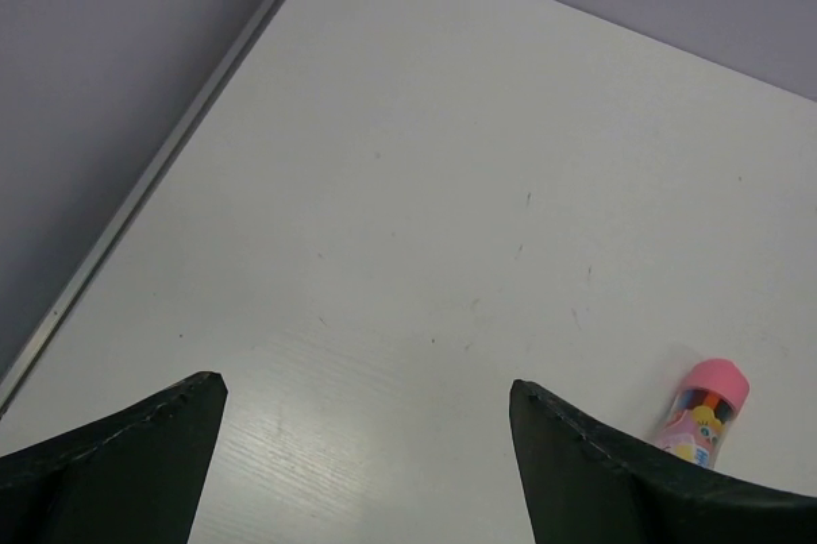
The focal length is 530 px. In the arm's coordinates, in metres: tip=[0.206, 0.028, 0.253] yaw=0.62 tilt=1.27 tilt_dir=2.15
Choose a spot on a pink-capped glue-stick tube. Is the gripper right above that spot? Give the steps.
Pink-capped glue-stick tube: at (713, 390)
Going straight down, the gripper lands at: (331, 480)
Error right in the picture: about 0.280 m
Error up in the picture: about 0.065 m
Picture right, in the arm's axes = (cos(yaw), sin(yaw)) = (cos(0.62), sin(0.62)) = (0.814, 0.581)
Picture up, in the arm's axes = (-sin(yaw), cos(yaw)) = (-0.581, 0.814)
Move = error right * picture right + error up * picture up = 0.280 * (0.814, 0.581) + 0.065 * (-0.581, 0.814) = (0.190, 0.216) m
Target = tip + move = (0.206, 0.028) + (0.190, 0.216) = (0.396, 0.244) m
Distance to move = sqrt(0.190^2 + 0.216^2) = 0.288 m
Lined up (within 0.02 m)? 0.288 >= 0.02, so no
